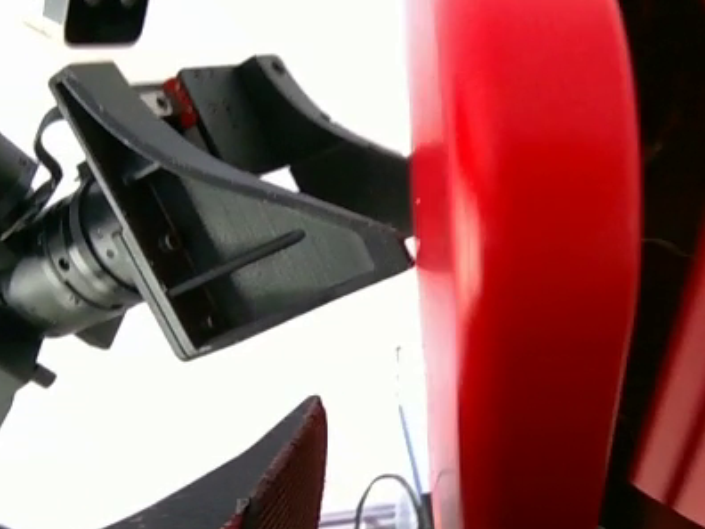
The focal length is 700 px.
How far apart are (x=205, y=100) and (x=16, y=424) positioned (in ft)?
2.273

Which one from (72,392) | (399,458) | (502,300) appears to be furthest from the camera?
(399,458)

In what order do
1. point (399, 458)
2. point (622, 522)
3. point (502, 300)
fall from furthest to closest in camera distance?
1. point (399, 458)
2. point (622, 522)
3. point (502, 300)

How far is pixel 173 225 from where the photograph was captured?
241mm

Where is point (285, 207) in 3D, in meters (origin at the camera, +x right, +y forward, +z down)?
(-0.020, 0.225, -0.017)

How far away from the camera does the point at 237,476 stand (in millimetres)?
100

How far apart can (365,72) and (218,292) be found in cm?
46.6

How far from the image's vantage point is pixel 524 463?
0.064 m

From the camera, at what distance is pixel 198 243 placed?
0.787 feet

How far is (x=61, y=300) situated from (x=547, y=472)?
0.286m

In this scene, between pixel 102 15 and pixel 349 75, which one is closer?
pixel 102 15

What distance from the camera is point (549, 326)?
58 mm

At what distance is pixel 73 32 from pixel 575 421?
0.259 m

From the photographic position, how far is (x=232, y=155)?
0.301 m

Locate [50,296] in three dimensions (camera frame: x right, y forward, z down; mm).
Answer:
(-129, 314, 14)

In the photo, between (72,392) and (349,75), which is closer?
(349,75)

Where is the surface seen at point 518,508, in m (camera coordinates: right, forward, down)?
(0.017, 0.067, 0.024)

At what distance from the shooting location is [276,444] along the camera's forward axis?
0.115 metres

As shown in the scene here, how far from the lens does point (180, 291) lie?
234mm

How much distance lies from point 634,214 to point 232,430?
864 millimetres

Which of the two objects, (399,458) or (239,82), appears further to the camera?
(399,458)

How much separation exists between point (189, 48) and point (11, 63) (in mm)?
148

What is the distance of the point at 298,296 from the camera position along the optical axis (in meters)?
0.233
